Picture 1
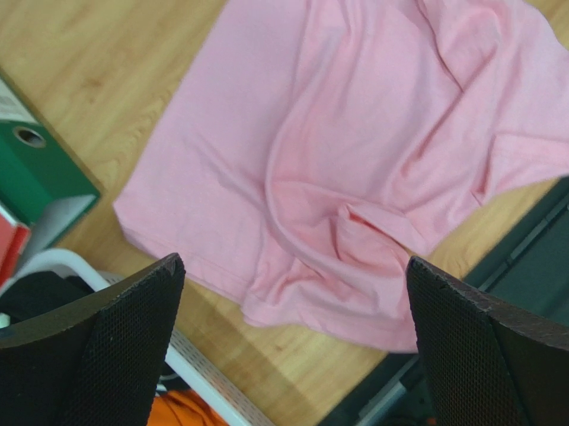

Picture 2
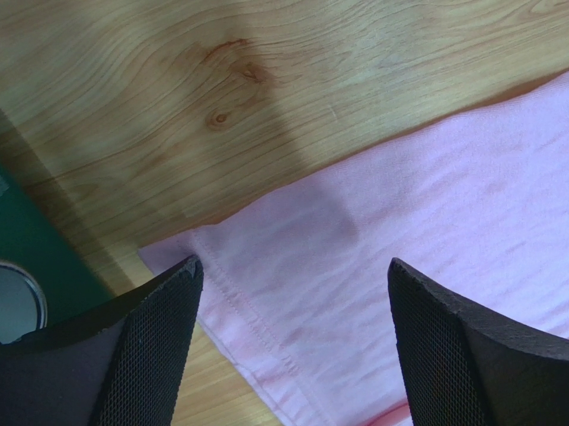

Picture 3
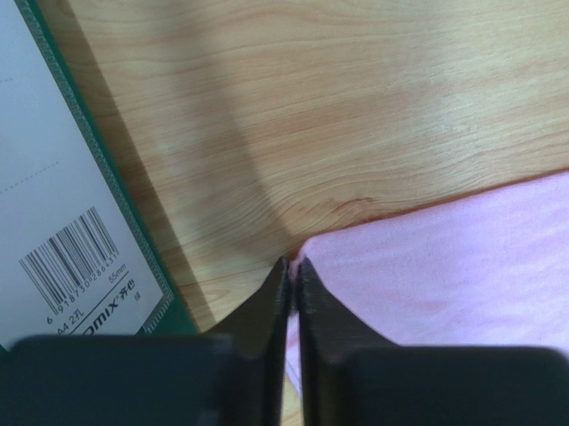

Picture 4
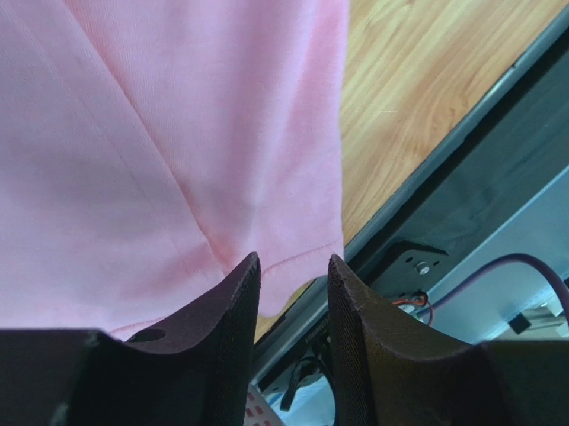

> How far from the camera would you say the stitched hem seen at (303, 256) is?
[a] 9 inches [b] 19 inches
a
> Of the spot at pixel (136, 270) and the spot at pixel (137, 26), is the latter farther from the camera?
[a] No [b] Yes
a
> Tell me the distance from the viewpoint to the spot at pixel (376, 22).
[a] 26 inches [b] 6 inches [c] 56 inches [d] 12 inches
b
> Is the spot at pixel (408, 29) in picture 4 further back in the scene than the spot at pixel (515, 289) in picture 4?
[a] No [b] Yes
a
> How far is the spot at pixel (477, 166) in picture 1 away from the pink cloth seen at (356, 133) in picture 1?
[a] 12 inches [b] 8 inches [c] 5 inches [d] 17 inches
c
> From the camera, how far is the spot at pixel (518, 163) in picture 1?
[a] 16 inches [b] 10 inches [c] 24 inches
a
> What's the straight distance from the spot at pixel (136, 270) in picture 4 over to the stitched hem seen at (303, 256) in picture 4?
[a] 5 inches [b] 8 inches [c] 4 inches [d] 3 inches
c
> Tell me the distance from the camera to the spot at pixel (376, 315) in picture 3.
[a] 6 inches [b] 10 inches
a
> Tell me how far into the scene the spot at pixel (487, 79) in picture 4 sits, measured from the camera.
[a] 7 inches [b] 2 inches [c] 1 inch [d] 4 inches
a
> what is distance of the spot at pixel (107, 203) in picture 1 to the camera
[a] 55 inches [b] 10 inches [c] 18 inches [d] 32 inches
c
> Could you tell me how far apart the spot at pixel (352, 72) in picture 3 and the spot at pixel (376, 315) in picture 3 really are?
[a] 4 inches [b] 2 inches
a
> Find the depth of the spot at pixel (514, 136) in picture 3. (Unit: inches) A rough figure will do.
5 inches
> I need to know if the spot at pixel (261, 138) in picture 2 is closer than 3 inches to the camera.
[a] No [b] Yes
a
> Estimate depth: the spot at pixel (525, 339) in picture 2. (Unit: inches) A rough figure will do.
3 inches
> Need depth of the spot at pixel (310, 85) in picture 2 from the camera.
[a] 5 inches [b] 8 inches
a
